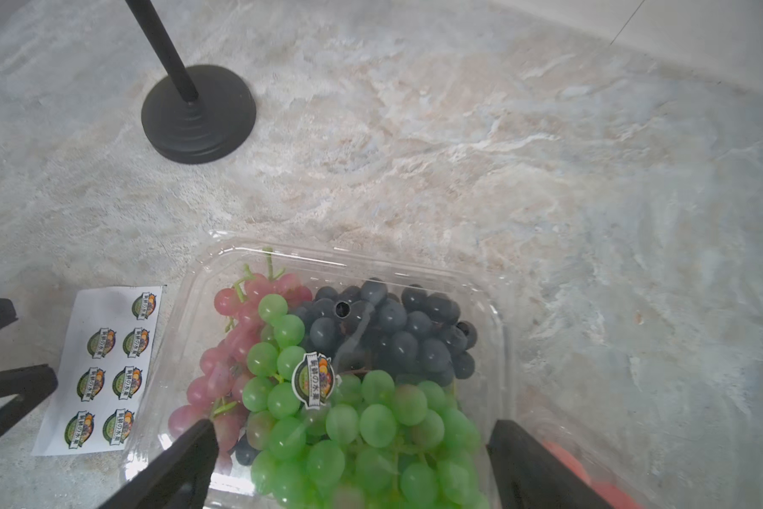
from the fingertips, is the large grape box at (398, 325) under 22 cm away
Yes.

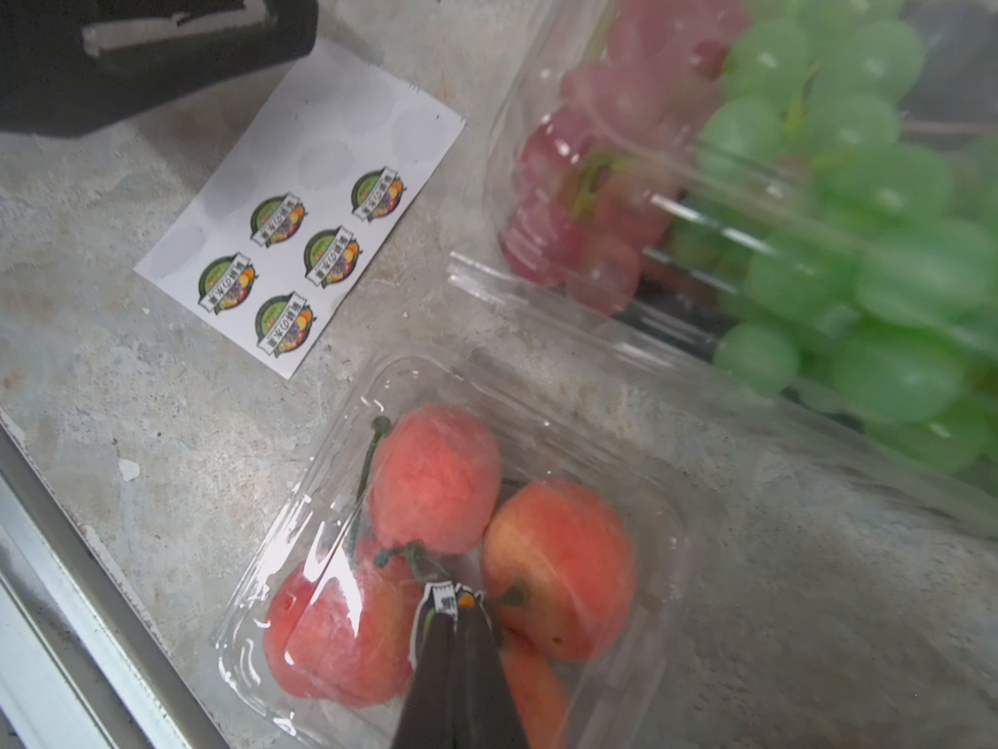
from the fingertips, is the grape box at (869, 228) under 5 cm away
No.

